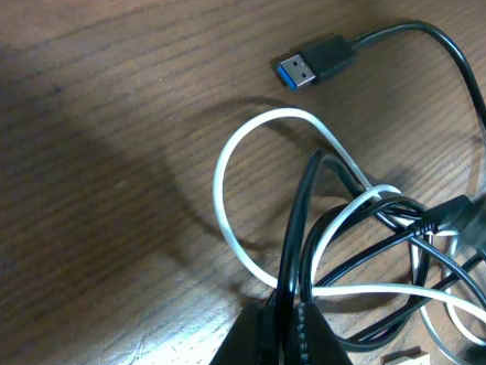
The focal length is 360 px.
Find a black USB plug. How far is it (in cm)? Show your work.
Location: (326, 57)
Endpoints: (308, 47), (324, 79)
Size in pixels = sqrt((324 - 308)**2 + (79 - 47)**2) = 36 px
Actual size ~ 1.6 cm
Depth = focal length * actual size / size in pixels = 360 * 1.6 / 36 = 16.0 cm
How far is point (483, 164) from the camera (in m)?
0.217
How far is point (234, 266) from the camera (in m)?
0.139
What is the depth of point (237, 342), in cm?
7.0
